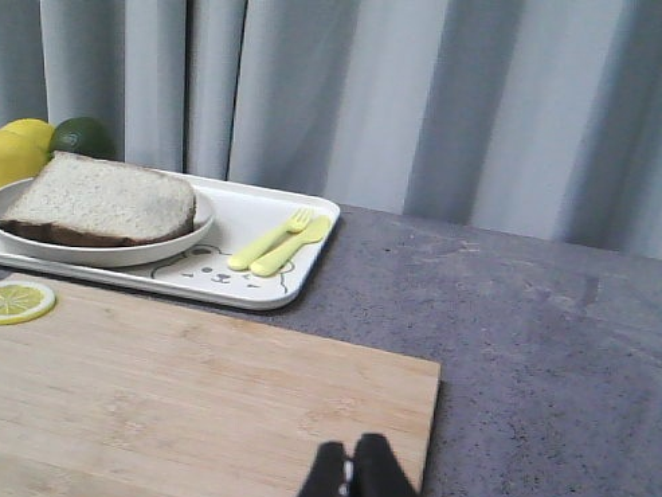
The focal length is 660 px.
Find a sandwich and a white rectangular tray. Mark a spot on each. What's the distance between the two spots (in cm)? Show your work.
Sandwich: pixel (83, 200), depth ≈ 55.3 cm
White rectangular tray: pixel (196, 274), depth ≈ 56.1 cm
Offset across the image ≈ 11.0 cm
Depth offset = 56.1 − 55.3 = 0.8 cm
Straight-line distance = √(offset across the image² + depth offset²) = √(11.0² + 0.8²) = 11.0 cm
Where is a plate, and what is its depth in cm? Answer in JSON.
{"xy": [122, 255], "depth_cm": 53.4}
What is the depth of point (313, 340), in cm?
46.4
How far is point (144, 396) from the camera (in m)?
0.387
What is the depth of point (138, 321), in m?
0.459
